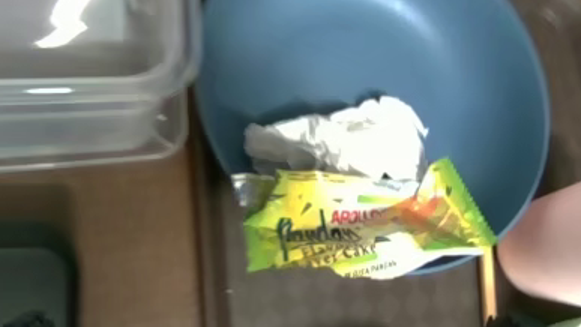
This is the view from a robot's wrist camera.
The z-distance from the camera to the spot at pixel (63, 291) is 23.3 cm.
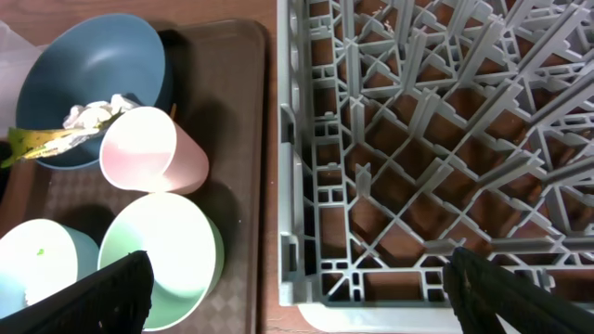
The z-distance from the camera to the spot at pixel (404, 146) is 28.3 cm.
